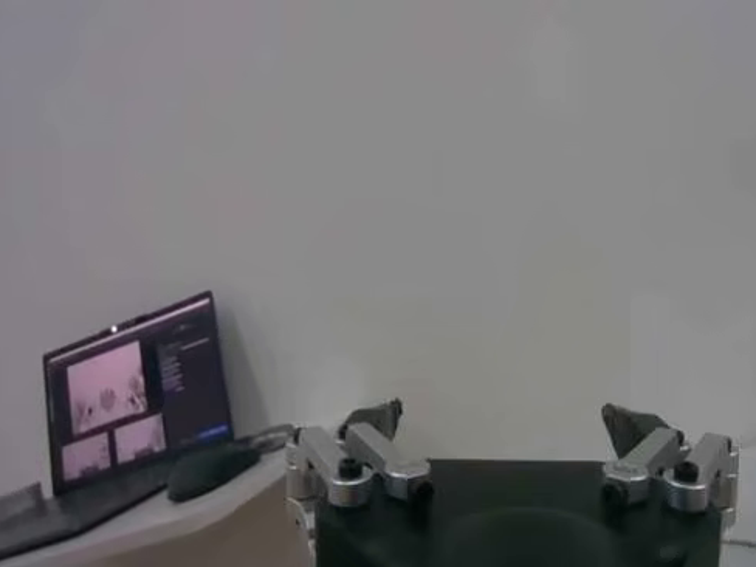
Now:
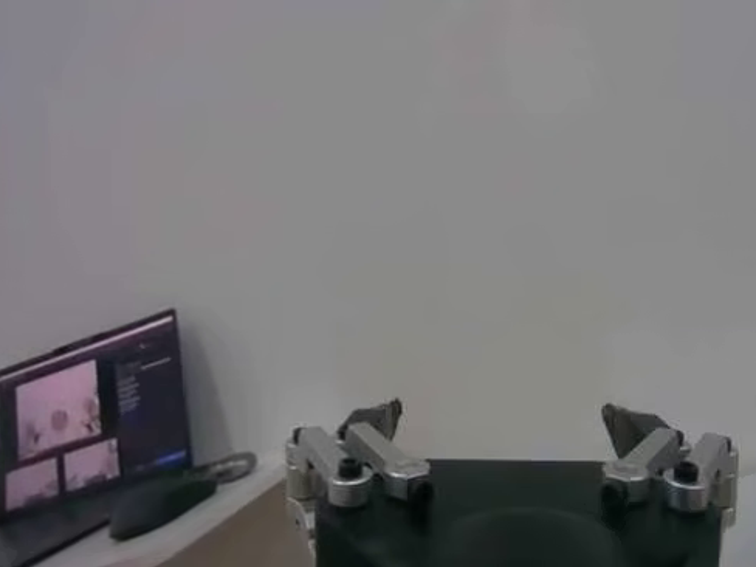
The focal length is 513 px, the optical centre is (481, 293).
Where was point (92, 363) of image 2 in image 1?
[135, 344]
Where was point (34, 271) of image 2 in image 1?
[78, 258]
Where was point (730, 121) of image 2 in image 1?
[751, 95]
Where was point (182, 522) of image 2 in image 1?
[232, 487]
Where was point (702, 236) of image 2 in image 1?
[723, 210]
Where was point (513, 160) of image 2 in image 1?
[535, 139]
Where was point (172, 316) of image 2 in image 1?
[209, 298]
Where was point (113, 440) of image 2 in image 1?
[159, 416]
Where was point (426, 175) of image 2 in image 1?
[450, 156]
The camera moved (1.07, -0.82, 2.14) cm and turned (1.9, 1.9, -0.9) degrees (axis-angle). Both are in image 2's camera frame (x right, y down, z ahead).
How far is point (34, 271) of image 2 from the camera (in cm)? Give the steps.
In image 1: (78, 258)
Lens distortion: small
Corrected for the turn = (78, 258) rotated by (-1.9, -1.9, 0.9) degrees = (51, 268)
Disparity in x = 51 - 34 = 17 px
Pixels from centre = 51 - 481 = -430 px
Depth = (focal length * move right - pixels from centre * move ahead) / disparity = (513 * 1.07 - (-430) * 2.14) / 17 = (548.91 - (-920.2)) / 17 = 1469.11 / 17 = 86.4 cm
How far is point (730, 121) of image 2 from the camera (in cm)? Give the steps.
In image 1: (751, 95)
Lens distortion: small
Corrected for the turn = (751, 95) rotated by (-1.9, -1.9, 0.9) degrees = (729, 121)
Disparity in x = 729 - 730 = -1 px, too small to triangulate
Depth by eye ~ 63.7 cm
